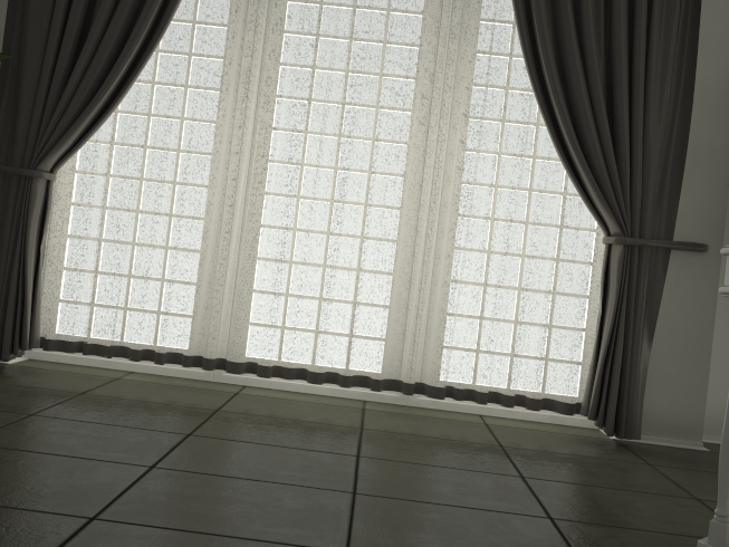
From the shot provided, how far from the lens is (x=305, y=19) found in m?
4.72

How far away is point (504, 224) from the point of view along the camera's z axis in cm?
470

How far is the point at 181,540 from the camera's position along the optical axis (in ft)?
7.47

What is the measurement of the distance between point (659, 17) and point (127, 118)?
2.56 m

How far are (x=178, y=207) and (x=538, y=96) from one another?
1.78m

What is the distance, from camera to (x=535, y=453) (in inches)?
160

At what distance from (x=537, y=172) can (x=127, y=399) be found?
2165 millimetres

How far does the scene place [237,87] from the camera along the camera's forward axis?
188 inches

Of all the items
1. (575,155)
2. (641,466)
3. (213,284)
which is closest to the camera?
(641,466)

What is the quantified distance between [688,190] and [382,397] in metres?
1.81

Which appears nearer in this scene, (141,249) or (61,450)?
(61,450)

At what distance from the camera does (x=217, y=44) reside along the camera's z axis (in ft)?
15.6

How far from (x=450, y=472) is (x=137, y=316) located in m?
1.93

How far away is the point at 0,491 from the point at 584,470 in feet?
7.28

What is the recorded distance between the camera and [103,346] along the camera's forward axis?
4.74 meters

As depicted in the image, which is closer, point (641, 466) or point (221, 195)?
point (641, 466)

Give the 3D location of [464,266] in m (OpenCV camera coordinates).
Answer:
(0.49, -0.04, 4.79)

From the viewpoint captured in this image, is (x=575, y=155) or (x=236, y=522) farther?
(x=575, y=155)

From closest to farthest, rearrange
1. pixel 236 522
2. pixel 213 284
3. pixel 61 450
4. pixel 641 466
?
pixel 236 522 < pixel 61 450 < pixel 641 466 < pixel 213 284

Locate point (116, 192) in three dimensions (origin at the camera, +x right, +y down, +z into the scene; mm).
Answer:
(-1216, -397, 4789)

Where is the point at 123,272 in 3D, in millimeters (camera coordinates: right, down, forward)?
(-1170, -3, 4749)

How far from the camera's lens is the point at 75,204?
476 centimetres

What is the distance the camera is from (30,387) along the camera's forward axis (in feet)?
13.7
